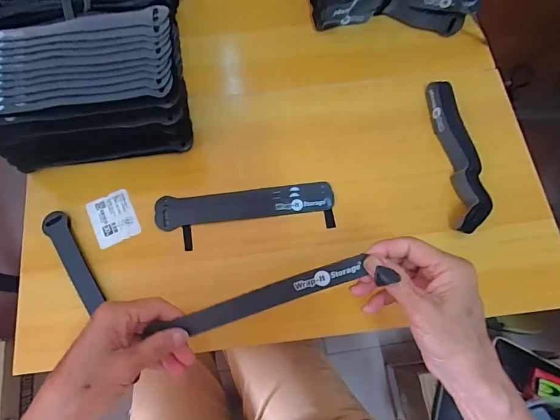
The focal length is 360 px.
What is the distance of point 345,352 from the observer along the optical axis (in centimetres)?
94.1

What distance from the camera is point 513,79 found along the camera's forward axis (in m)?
1.094

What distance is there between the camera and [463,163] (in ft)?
1.407

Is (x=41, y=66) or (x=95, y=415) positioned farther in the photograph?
(x=41, y=66)

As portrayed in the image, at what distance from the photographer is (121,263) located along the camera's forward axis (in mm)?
375

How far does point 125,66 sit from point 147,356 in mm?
253

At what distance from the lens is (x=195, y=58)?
511mm

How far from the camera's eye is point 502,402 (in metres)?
0.257

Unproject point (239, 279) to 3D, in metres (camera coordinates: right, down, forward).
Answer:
(-0.044, 0.075, 0.383)

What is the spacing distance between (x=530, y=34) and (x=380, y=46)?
0.958m

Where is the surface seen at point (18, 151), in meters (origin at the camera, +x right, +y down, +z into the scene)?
(-0.275, -0.062, 0.350)

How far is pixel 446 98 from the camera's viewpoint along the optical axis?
44.9 cm

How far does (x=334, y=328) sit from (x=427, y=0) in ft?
1.358

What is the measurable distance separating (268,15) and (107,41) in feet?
0.866

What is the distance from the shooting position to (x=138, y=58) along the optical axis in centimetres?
31.7

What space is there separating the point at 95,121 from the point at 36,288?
7.60 inches

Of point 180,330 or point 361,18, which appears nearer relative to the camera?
point 180,330

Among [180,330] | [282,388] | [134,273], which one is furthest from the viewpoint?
[282,388]

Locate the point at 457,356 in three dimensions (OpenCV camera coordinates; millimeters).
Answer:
(120, 100, 259)

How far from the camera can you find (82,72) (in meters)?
0.317

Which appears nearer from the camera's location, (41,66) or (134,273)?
(41,66)

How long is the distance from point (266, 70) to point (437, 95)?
23.5 cm

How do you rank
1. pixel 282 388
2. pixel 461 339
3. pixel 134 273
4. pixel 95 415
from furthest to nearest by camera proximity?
pixel 282 388
pixel 134 273
pixel 461 339
pixel 95 415
